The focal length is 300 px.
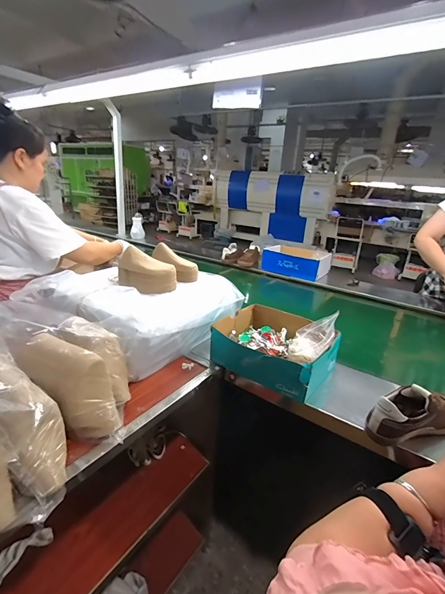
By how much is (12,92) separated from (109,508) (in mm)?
2169

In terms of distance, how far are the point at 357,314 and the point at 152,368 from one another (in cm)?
113.7

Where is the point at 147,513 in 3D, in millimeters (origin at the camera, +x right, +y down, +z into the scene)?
(-186, 541, 760)

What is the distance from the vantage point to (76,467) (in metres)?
0.521

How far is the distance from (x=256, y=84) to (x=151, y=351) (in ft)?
4.708

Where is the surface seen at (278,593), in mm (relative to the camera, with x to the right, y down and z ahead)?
(44, 232, 238)

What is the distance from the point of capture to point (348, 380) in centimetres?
81.1

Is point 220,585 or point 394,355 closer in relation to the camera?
point 220,585

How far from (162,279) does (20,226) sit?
0.519 m

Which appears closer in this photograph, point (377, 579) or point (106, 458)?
point (377, 579)

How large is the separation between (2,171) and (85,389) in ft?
2.904

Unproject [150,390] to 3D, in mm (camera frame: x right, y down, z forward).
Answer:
(-168, 220, 713)

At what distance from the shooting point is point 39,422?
45.7cm

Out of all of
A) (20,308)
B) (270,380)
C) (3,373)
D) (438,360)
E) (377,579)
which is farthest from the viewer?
(438,360)

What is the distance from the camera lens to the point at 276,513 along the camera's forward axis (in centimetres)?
84.7

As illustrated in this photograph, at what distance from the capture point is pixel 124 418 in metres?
0.639

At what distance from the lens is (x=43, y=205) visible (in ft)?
3.327

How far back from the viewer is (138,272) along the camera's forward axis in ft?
2.680

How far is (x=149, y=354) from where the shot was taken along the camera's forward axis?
707 mm

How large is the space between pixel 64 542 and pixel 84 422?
34.5 centimetres

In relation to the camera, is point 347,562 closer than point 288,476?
Yes

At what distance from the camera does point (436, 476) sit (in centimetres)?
35.6

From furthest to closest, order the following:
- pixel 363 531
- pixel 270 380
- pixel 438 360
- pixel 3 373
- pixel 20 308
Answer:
pixel 438 360, pixel 20 308, pixel 270 380, pixel 3 373, pixel 363 531
